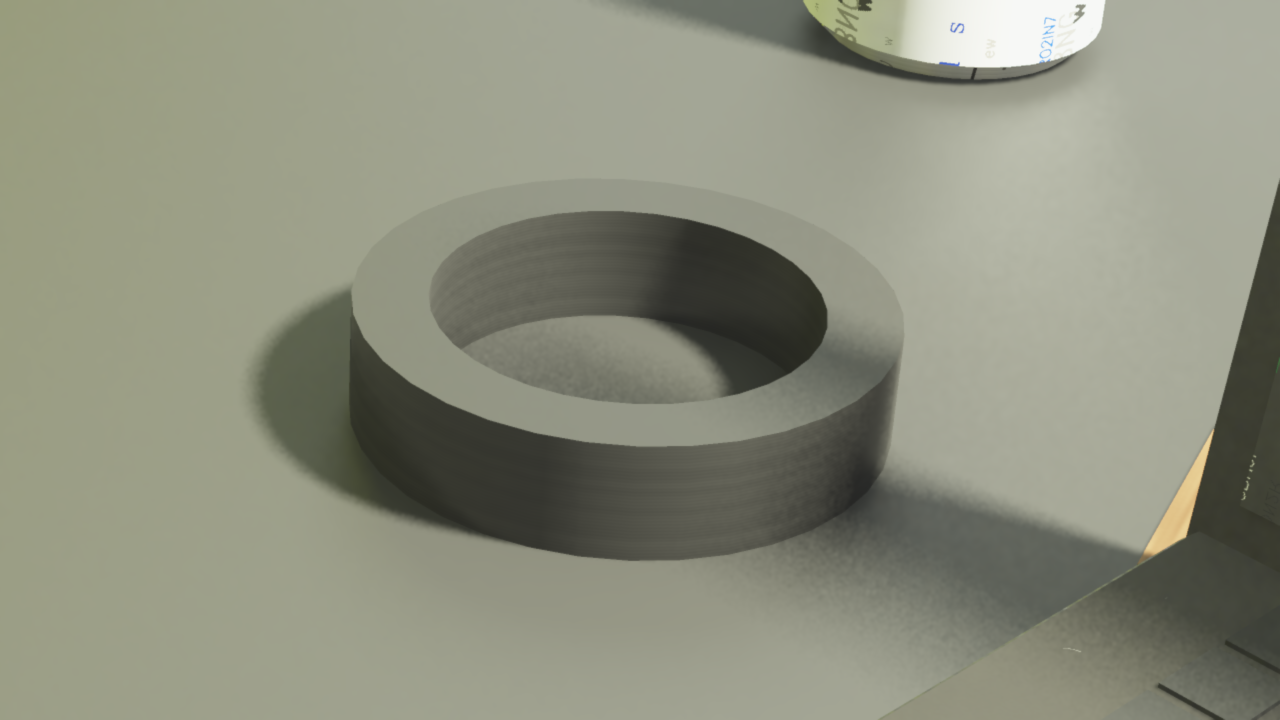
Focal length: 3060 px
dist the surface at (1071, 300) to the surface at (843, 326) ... 85 millimetres
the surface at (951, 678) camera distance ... 501 millimetres
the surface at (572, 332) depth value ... 619 millimetres
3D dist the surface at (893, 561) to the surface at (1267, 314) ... 81 millimetres
